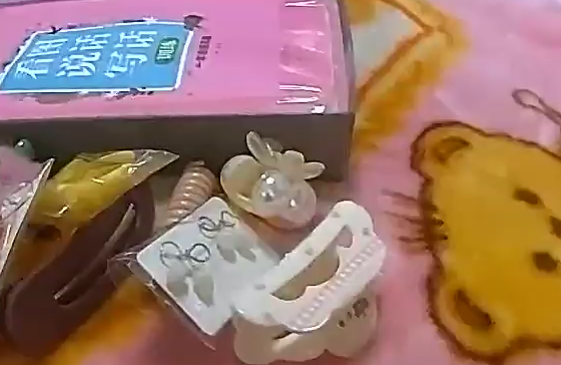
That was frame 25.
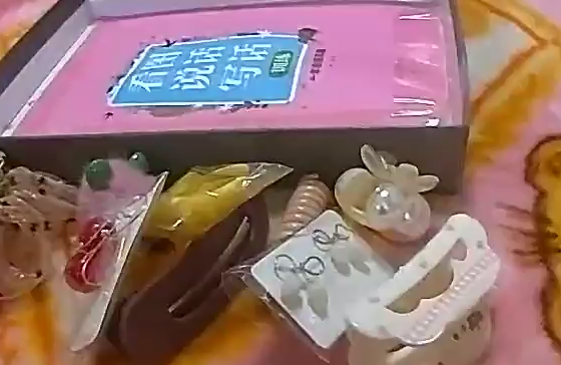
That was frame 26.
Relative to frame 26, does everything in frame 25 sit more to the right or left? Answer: left
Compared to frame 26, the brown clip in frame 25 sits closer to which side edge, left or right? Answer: left
